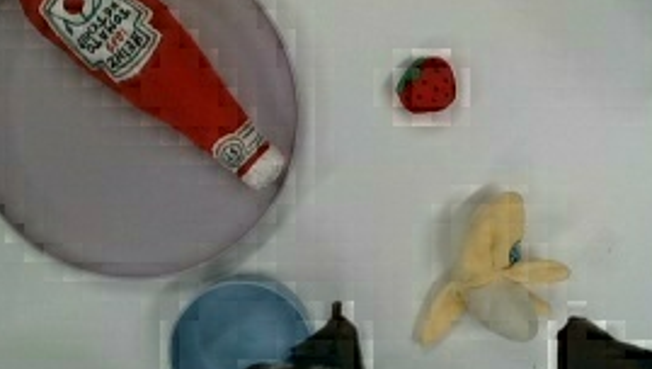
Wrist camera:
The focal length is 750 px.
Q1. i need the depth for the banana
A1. 22.1 inches

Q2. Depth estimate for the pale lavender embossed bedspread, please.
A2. I can't tell, because I don't see any pale lavender embossed bedspread.

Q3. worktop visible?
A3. Yes

